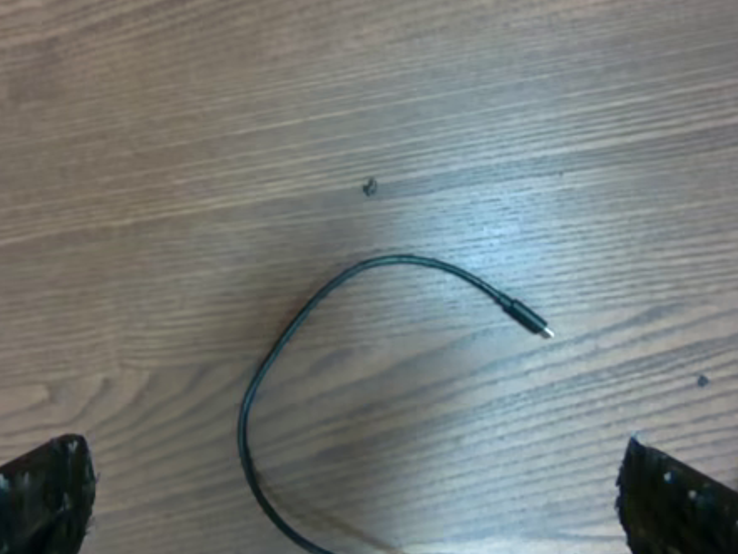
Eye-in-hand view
Q: I want to know how far pixel (355, 159) is from the camera. Answer in a sentence.
A: Its depth is about 0.317 metres.
Q: Can you measure pixel (551, 512) to pixel (534, 429)? Tell me briefly.
A: Roughly 0.049 metres in a straight line.
Q: Less than 0.7 metres from the camera: is that where pixel (534, 429) is? (yes/no)
A: Yes.
Q: Estimate depth: pixel (551, 512). Answer in a sentence.
A: That's 0.309 metres.
